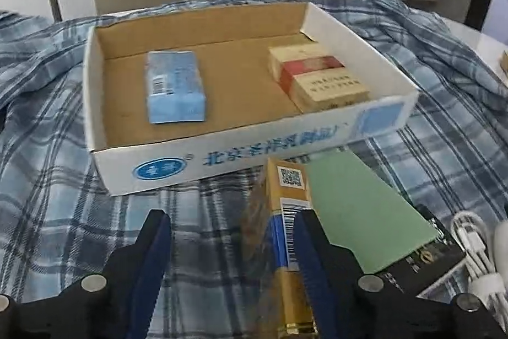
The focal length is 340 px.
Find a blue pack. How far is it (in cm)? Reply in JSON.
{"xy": [175, 87], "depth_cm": 24.7}
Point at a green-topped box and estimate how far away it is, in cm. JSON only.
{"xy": [365, 217], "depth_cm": 17.6}
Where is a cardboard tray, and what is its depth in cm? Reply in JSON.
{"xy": [249, 156], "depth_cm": 21.3}
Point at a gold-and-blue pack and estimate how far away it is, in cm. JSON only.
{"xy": [282, 256], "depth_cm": 11.5}
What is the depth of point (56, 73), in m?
0.299
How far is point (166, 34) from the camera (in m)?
0.328
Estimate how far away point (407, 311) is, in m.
0.063
